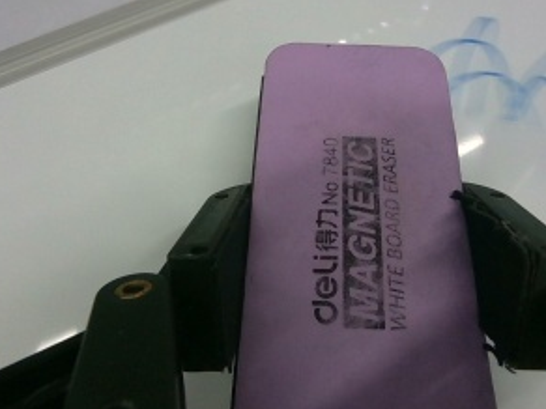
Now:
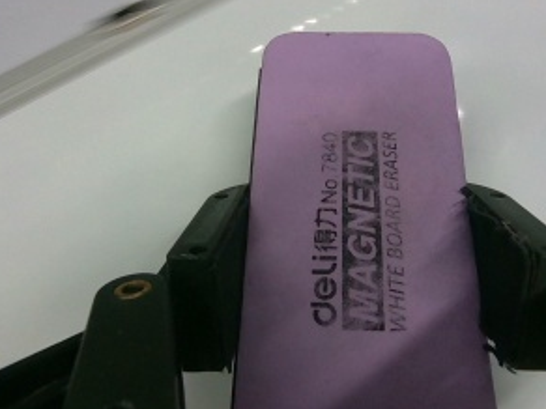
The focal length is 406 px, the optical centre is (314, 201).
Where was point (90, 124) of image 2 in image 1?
[315, 4]
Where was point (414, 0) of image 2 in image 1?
out of view
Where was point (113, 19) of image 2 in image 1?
out of view
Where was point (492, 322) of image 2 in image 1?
on the gripper
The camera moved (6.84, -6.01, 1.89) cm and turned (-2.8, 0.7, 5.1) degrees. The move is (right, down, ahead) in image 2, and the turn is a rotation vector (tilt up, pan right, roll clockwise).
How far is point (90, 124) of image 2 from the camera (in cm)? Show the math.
Match in image 1: (315, 4)
Lens distortion: small
Corrected for the turn = (315, 4) rotated by (2.8, -0.7, -5.1) degrees = (291, -20)
Disparity in x = 291 − 90 = 201 px
Pixels from centre = 291 − 314 = -23 px
Depth = (focal length × move right − pixels from centre × move ahead) / disparity = (406 × 6.84 − (-23) × 1.89) / 201 = (2777.04 − (-43.47)) / 201 = 2820.51 / 201 = 14.0 cm
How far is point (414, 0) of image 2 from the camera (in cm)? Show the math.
Match in image 1: out of view, so can't triangulate
Depth by eye ≈ 15.2 cm
